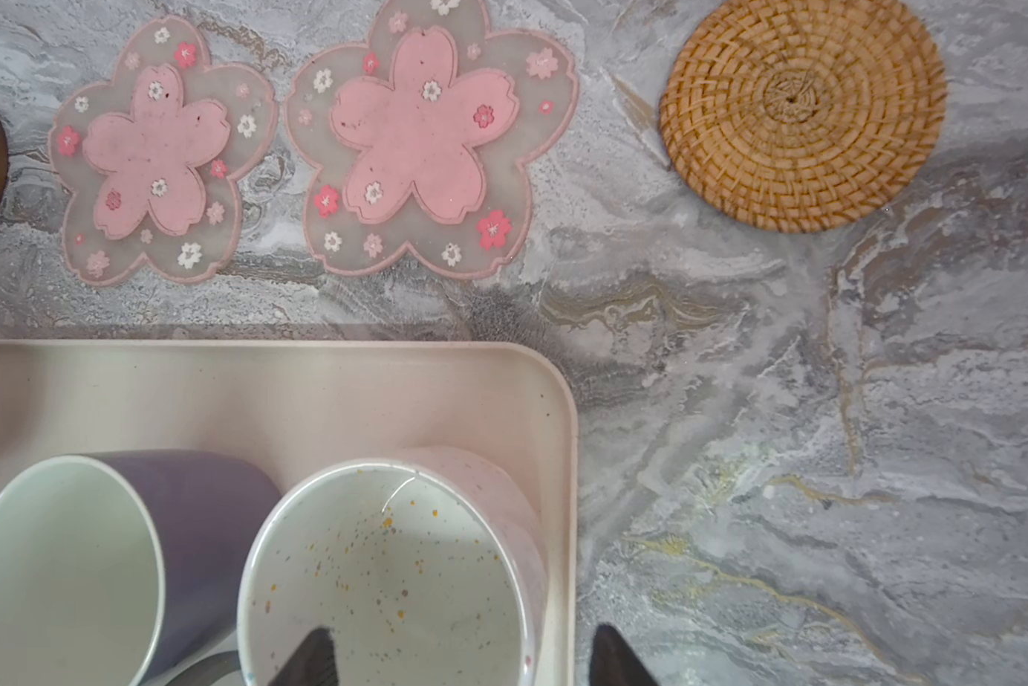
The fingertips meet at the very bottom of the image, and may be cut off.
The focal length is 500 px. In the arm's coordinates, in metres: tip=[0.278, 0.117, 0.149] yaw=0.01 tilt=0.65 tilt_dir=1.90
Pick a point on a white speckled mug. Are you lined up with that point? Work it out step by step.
White speckled mug: at (397, 550)
Going straight down, the gripper lands at: (522, 533)
Offset right in the picture ≈ -0.056 m
Offset up in the picture ≈ -0.007 m
Picture right, in the arm's axes = (cos(yaw), sin(yaw)) = (cos(0.01), sin(0.01)) = (1.000, 0.010)
Picture up, in the arm's axes = (-sin(yaw), cos(yaw)) = (-0.010, 1.000)
Move = offset right * picture right + offset up * picture up = -0.056 * (1.000, 0.010) + (-0.007) * (-0.010, 1.000) = (-0.056, -0.008) m
Goal = tip + move = (0.278, 0.117) + (-0.056, -0.008) = (0.222, 0.109) m
Distance to move = sqrt((-0.056)^2 + (-0.008)^2) = 0.057 m
Lined up (within 0.02 m)? 0.057 >= 0.02, so no
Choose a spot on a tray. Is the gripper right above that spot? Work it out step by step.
Tray: at (284, 404)
Going straight down, the gripper lands at: (522, 533)
Offset right in the picture ≈ -0.120 m
Offset up in the picture ≈ 0.056 m
Picture right, in the arm's axes = (cos(yaw), sin(yaw)) = (cos(0.01), sin(0.01)) = (1.000, 0.010)
Picture up, in the arm's axes = (-sin(yaw), cos(yaw)) = (-0.010, 1.000)
Move = offset right * picture right + offset up * picture up = -0.120 * (1.000, 0.010) + 0.056 * (-0.010, 1.000) = (-0.121, 0.055) m
Goal = tip + move = (0.278, 0.117) + (-0.121, 0.055) = (0.157, 0.172) m
Distance to move = sqrt((-0.121)^2 + 0.055^2) = 0.133 m
Lined up (within 0.02 m)? 0.133 >= 0.02, so no
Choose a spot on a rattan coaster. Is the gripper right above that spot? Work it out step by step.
Rattan coaster: at (804, 100)
Going straight down, the gripper lands at: (522, 533)
Offset right in the picture ≈ 0.126 m
Offset up in the picture ≈ 0.174 m
Picture right, in the arm's axes = (cos(yaw), sin(yaw)) = (cos(0.01), sin(0.01)) = (1.000, 0.010)
Picture up, in the arm's axes = (-sin(yaw), cos(yaw)) = (-0.010, 1.000)
Move = offset right * picture right + offset up * picture up = 0.126 * (1.000, 0.010) + 0.174 * (-0.010, 1.000) = (0.124, 0.175) m
Goal = tip + move = (0.278, 0.117) + (0.124, 0.175) = (0.402, 0.292) m
Distance to move = sqrt(0.124^2 + 0.175^2) = 0.214 m
Lined up (within 0.02 m)? 0.214 >= 0.02, so no
